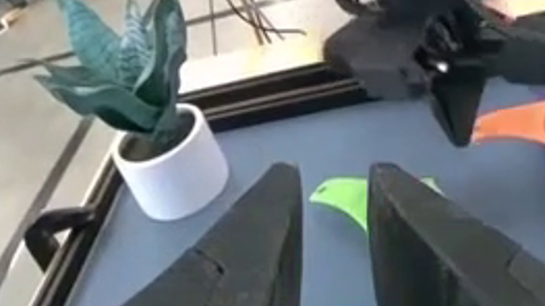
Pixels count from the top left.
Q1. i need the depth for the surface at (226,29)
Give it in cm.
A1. 291.7 centimetres.

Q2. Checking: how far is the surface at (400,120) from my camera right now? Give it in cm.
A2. 66.8 centimetres.

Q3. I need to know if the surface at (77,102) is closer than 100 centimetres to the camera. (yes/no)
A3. Yes.

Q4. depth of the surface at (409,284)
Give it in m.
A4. 0.084 metres.

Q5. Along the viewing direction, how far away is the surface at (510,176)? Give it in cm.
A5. 56.3 centimetres.

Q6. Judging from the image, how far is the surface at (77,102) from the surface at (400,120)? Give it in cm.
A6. 31.0 centimetres.

